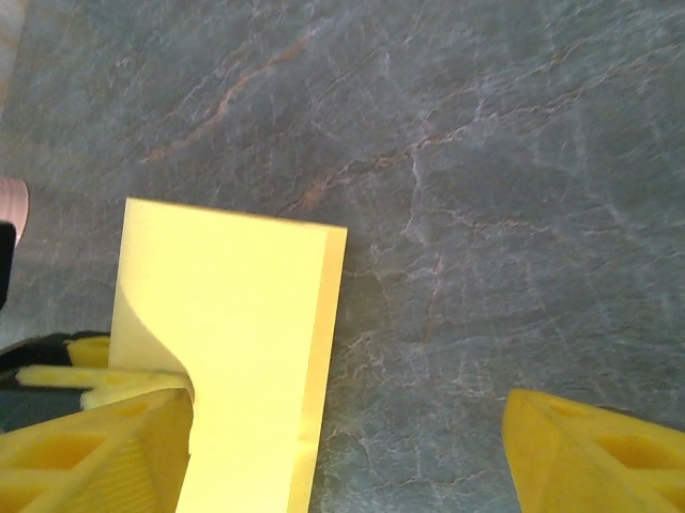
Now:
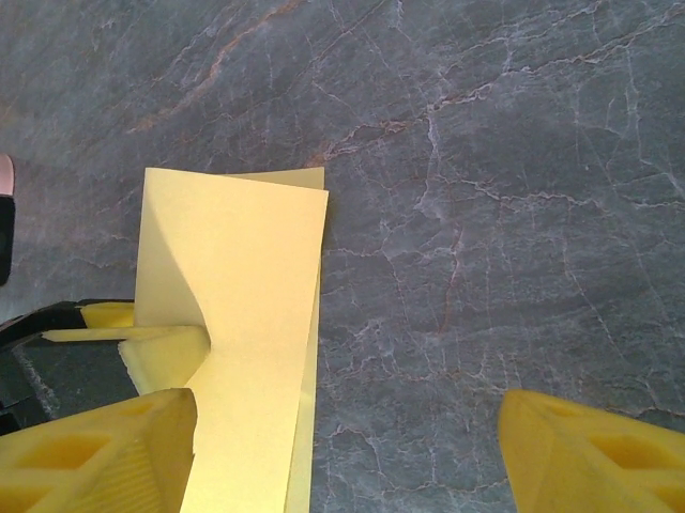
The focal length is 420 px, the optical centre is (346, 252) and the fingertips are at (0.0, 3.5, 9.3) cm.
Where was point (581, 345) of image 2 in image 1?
[543, 352]
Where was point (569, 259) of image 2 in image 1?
[532, 278]
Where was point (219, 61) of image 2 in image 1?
[227, 100]
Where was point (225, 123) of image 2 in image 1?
[232, 155]
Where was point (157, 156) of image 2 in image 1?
[169, 184]
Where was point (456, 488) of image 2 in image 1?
[438, 482]
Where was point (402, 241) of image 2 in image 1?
[390, 262]
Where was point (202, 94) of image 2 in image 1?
[211, 129]
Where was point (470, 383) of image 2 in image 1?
[449, 387]
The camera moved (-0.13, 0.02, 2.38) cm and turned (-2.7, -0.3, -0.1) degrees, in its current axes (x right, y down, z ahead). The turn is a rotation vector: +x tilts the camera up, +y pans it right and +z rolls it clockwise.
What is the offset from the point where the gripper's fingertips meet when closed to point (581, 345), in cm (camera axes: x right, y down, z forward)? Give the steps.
Same point in image 1: (543, 352)
Lens distortion: small
With the camera's turn undone = (543, 352) rotated by (2.7, 0.3, 0.1) degrees = (544, 332)
Disparity in x = 544 - 581 = -37 px
Pixels from centre = 544 - 346 = 198 px
Depth = (focal length * move right - pixels from centre * move ahead) / disparity = (420 * (-0.13) - 198 * 2.38) / (-37) = (-54.6 - 471.24) / (-37) = -525.84 / (-37) = 14.2 cm
Right of the camera = (x - centre x) * depth / focal length = (581 - 346) * 14.2 / 420 = 7.9 cm
Down from the camera = (y - centre y) * depth / focal length = (345 - 252) * 14.2 / 420 = 3.1 cm
From the fingertips = (right, down, depth) - fingertips = (7.9, 3.1, 14.2) - (0.0, 3.5, 9.3) = (7.9, -0.4, 4.9) cm
Would the fingertips close on that exact spot? no
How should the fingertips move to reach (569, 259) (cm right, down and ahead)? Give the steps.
Same point in image 1: (532, 278)
Lens distortion: small
With the camera's turn undone = (532, 278) rotated by (2.7, 0.3, 0.1) degrees = (534, 259)
Disparity in x = 534 - 569 = -35 px
Pixels from centre = 534 - 346 = 188 px
Depth = (focal length * move right - pixels from centre * move ahead) / disparity = (420 * (-0.13) - 188 * 2.38) / (-35) = (-54.6 - 447.44) / (-35) = -502.04 / (-35) = 14.3 cm
Right of the camera = (x - centre x) * depth / focal length = (569 - 346) * 14.3 / 420 = 7.6 cm
Down from the camera = (y - centre y) * depth / focal length = (259 - 252) * 14.3 / 420 = 0.2 cm
From the fingertips = (right, down, depth) - fingertips = (7.6, 0.2, 14.3) - (0.0, 3.5, 9.3) = (7.6, -3.3, 5.0) cm
Would the fingertips close on that exact spot? no
